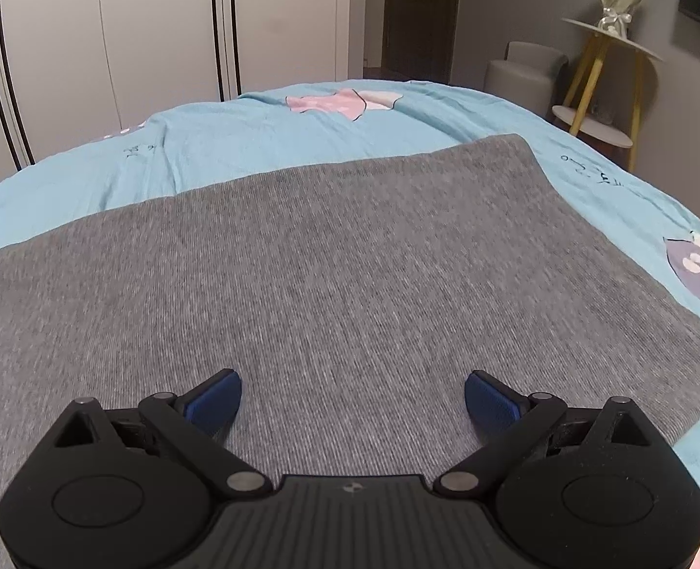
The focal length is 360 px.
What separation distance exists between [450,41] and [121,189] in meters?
2.465

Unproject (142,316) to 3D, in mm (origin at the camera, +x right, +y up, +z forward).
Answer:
(-115, -17, 176)

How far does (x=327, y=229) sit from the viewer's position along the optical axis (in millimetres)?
207

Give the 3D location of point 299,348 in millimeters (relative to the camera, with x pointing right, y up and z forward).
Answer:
(-22, -29, 158)

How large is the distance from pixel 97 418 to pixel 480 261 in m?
0.185

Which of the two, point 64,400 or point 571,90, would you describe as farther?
point 571,90

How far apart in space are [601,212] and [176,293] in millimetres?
311

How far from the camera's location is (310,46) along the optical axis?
109.2 cm

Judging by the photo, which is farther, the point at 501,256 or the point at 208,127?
the point at 208,127

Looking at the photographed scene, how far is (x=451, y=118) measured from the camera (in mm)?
335

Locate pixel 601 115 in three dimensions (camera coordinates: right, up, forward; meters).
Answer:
(1.099, 0.750, 1.166)

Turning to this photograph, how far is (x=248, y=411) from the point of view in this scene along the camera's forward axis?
5.40 inches

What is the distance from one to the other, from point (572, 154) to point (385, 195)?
0.797ft

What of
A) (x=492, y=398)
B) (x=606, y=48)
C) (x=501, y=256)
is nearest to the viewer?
(x=492, y=398)

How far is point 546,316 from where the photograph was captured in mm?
161

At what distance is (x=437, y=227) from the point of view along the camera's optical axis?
0.205 metres

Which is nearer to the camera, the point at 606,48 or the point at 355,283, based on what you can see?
the point at 355,283

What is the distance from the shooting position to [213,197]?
0.232 metres

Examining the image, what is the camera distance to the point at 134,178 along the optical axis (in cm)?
28.4

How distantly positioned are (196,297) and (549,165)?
0.305 meters

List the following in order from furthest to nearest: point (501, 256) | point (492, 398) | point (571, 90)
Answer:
point (571, 90)
point (501, 256)
point (492, 398)

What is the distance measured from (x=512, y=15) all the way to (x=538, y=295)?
2110 mm

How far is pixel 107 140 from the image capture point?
0.411 m
